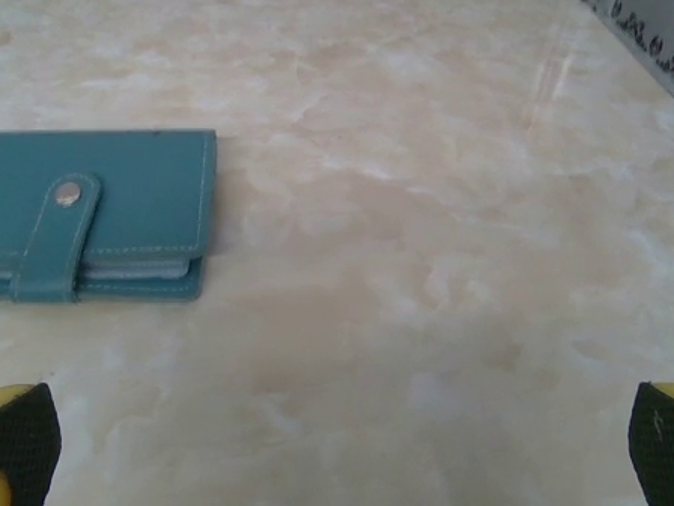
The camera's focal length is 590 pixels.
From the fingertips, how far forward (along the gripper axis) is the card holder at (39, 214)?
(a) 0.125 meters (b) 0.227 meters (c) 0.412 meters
a

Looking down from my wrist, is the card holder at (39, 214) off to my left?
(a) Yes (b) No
a

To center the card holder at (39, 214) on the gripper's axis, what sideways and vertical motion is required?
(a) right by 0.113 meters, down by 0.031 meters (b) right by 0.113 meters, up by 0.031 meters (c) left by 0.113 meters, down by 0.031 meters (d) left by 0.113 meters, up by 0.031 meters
c

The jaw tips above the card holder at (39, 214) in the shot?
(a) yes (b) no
b

